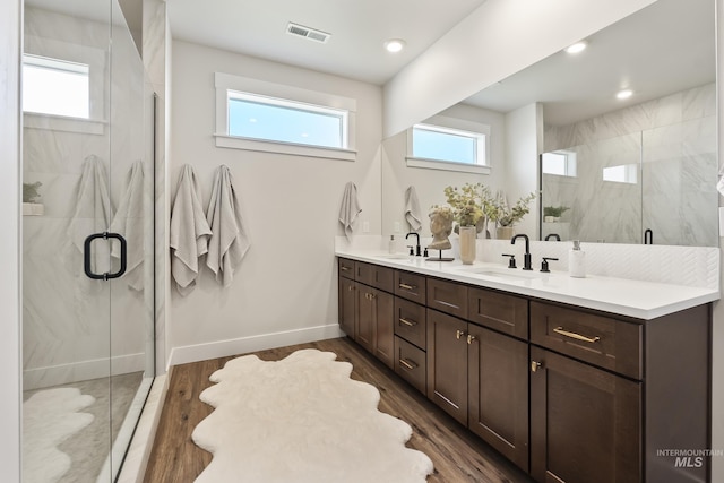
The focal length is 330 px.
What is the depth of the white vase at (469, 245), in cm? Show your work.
Opposite edges: (467, 226), (467, 264)
Physical size ≈ 27.0 cm
Apparent size = 264 − 226 = 38 px
Depth = focal length × physical size / apparent size = 330 × 27.0 / 38 = 234.5 cm
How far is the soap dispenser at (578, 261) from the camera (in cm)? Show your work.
Opposite edges: (575, 240), (577, 277)
Physical size ≈ 18.8 cm
Apparent size = √((577 − 575)² + (277 − 240)²) = 37 px
Depth = focal length × physical size / apparent size = 330 × 18.8 / 37 = 167.7 cm
